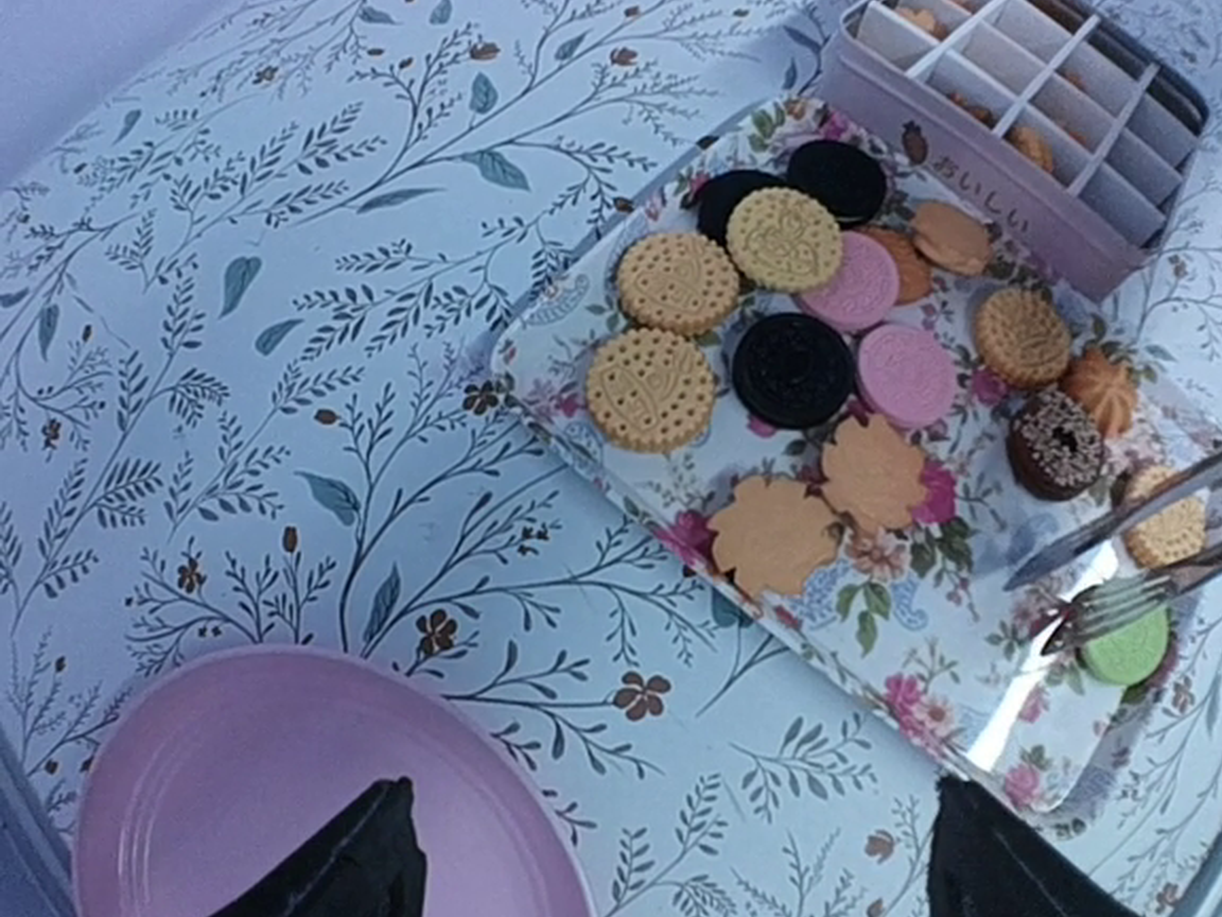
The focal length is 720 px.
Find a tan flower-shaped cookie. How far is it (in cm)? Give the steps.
Location: (775, 531)
Opposite edges: (735, 574), (809, 496)
Size in pixels = √((809 - 735)² + (574 - 496)²) = 108 px
True size ≈ 3.8 cm
Depth = focal length · true size / size in pixels = 720 · 3.8 / 108 = 25.3 cm
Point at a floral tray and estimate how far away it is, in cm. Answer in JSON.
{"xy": [913, 625], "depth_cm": 25.4}
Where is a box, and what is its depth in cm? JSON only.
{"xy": [1006, 54], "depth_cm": 30.6}
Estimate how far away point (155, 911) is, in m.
0.185
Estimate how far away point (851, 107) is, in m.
0.309
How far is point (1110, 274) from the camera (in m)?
0.277
